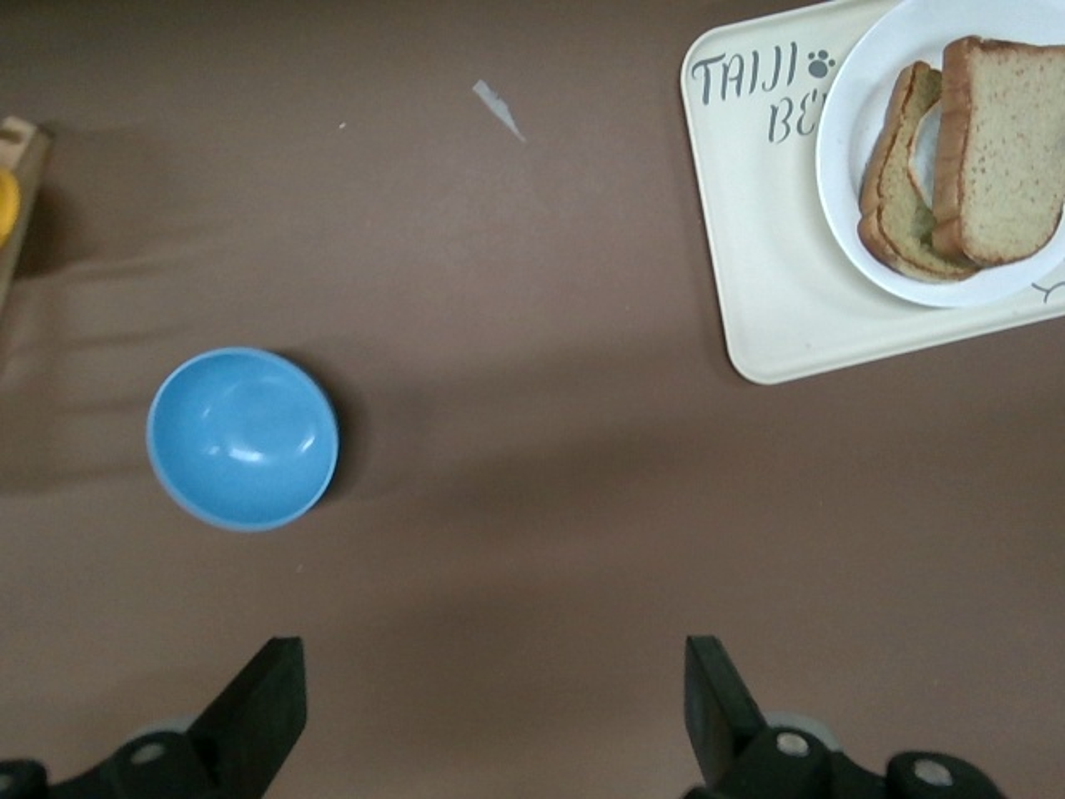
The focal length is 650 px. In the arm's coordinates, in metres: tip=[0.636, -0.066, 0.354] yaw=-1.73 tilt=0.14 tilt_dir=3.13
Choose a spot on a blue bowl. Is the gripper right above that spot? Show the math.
Blue bowl: at (242, 428)
Where the gripper would land: (514, 384)
Gap right in the picture ≈ -0.212 m
Gap up in the picture ≈ -0.027 m
Picture right, in the arm's axes = (cos(yaw), sin(yaw)) = (cos(-1.73), sin(-1.73)) = (-0.159, -0.987)
Picture up, in the arm's axes = (-sin(yaw), cos(yaw)) = (0.987, -0.159)
Move = gap right × picture right + gap up × picture up = -0.212 × (-0.159, -0.987) + (-0.027) × (0.987, -0.159) = (0.007, 0.214) m
Goal = tip + move = (0.636, -0.066) + (0.007, 0.214) = (0.643, 0.148) m
Distance to move = √(0.007² + 0.214²) = 0.214 m
Lined up (within 0.02 m)? 0.214 ≥ 0.02, so no
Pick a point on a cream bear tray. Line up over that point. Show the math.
Cream bear tray: at (804, 315)
Where the gripper would land: (514, 384)
Gap right in the picture ≈ 0.230 m
Gap up in the picture ≈ 0.049 m
Picture right, in the arm's axes = (cos(yaw), sin(yaw)) = (cos(-1.73), sin(-1.73)) = (-0.159, -0.987)
Picture up, in the arm's axes = (-sin(yaw), cos(yaw)) = (0.987, -0.159)
Move = gap right × picture right + gap up × picture up = 0.230 × (-0.159, -0.987) + 0.049 × (0.987, -0.159) = (0.012, -0.235) m
Goal = tip + move = (0.636, -0.066) + (0.012, -0.235) = (0.648, -0.301) m
Distance to move = √(0.012² + (-0.235)²) = 0.235 m
Lined up before the move (within 0.02 m)? 0.235 ≥ 0.02, so no
